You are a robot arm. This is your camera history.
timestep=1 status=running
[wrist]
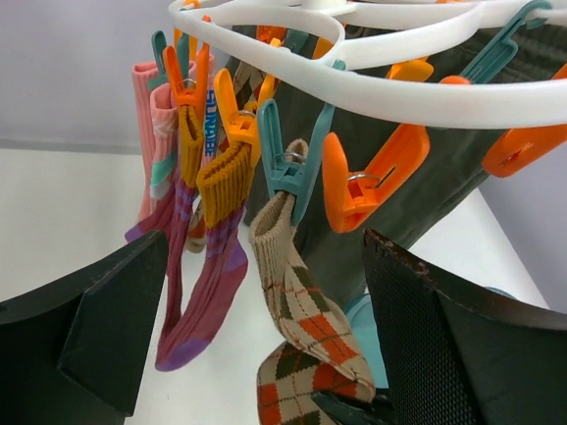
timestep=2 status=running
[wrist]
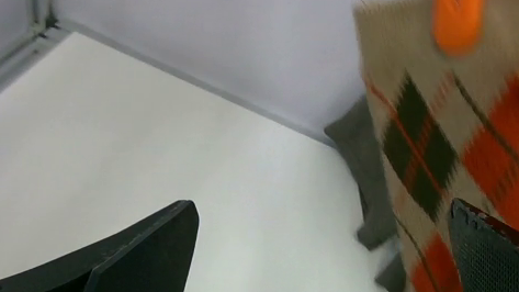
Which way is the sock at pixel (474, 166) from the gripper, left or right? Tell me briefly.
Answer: Right!
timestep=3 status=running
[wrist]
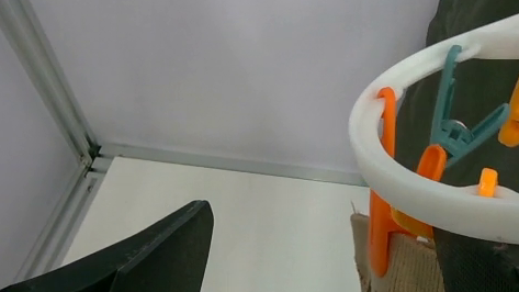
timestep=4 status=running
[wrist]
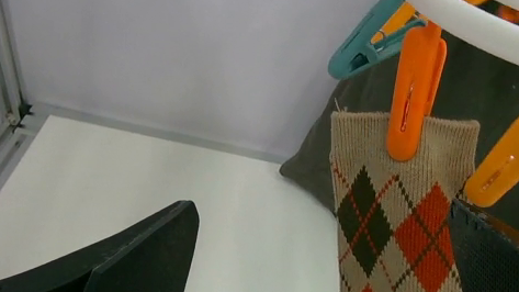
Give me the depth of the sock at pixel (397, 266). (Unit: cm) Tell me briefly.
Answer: About 20.3 centimeters.
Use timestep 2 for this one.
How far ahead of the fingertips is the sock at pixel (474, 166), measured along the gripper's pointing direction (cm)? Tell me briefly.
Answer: Something like 1.7 centimeters.
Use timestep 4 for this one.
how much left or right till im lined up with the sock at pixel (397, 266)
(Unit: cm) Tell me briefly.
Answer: Roughly 3.8 centimeters right.
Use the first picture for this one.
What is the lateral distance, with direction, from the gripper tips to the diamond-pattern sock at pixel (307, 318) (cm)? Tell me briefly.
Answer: 2.8 centimeters right, approximately.
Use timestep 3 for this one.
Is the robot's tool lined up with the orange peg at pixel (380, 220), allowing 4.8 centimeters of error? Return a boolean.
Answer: true
